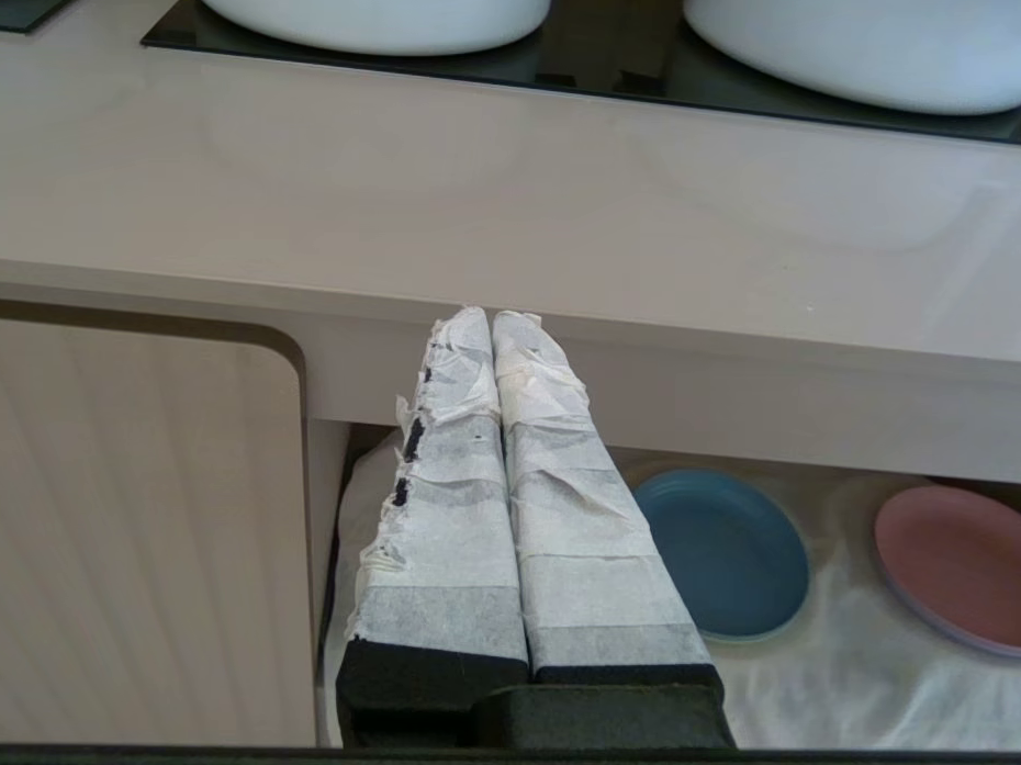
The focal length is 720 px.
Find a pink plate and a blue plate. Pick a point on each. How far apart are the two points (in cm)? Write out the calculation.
Pink plate: pixel (984, 569), depth ≈ 76.8 cm
Blue plate: pixel (720, 551), depth ≈ 77.2 cm
Difference in the image plane ≈ 28.6 cm
Depth difference = 77.2 − 76.8 = 0.4 cm
Distance = √(difference in the image plane² + depth difference²) = √(28.6² + 0.4²) = 28.6 cm
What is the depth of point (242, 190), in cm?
40.1
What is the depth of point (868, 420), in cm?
40.6
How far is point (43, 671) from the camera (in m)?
0.626
